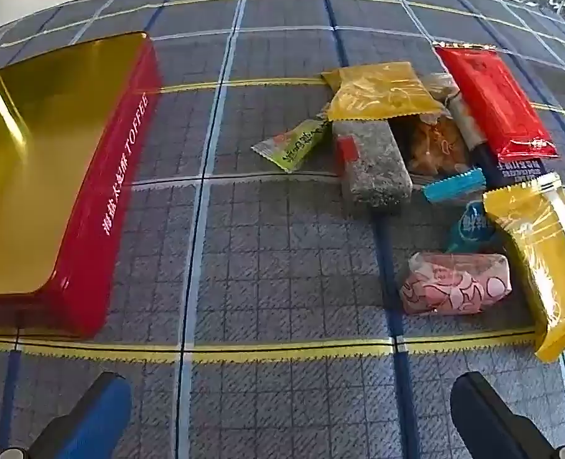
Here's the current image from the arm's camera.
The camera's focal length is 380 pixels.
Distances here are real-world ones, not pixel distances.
**Question:** Determine the distance from the spot at <106, 273> to the spot at <170, 203>.
**Answer:** As the crow flies, the spot at <106, 273> to the spot at <170, 203> is 6.0 cm.

**Question:** Determine the distance from the spot at <132, 412> to the spot at <113, 403>.
**Answer:** As the crow flies, the spot at <132, 412> to the spot at <113, 403> is 8.0 cm.

**Question:** Determine the distance from the spot at <426, 122> to the spot at <138, 10>.
**Answer:** As the crow flies, the spot at <426, 122> to the spot at <138, 10> is 40.2 cm.

**Question:** Need depth of the spot at <170, 203> from the camera.
**Answer:** The spot at <170, 203> sits 22.5 cm from the camera.

**Question:** How much distance separates the camera from the spot at <132, 412>?
**Answer:** From where the picture was taken, the spot at <132, 412> is about 15.4 cm away.

**Question:** Estimate the distance from the camera to the spot at <138, 10>.
**Answer:** The spot at <138, 10> lies at roughly 41.9 cm from the camera.

